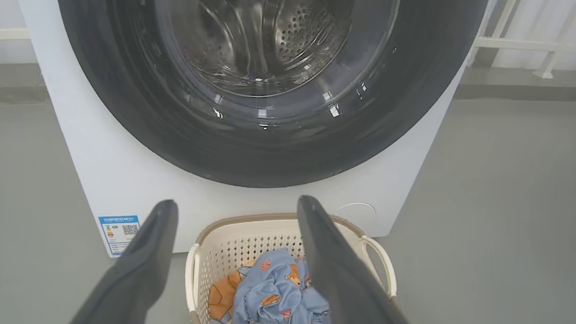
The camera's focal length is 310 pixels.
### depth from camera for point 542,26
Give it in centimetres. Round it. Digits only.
143

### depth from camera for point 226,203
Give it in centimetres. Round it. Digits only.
53

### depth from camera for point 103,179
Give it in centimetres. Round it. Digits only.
45

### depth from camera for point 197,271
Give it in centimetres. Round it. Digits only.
45

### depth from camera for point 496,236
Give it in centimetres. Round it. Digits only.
76

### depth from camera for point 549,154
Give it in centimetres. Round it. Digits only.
109

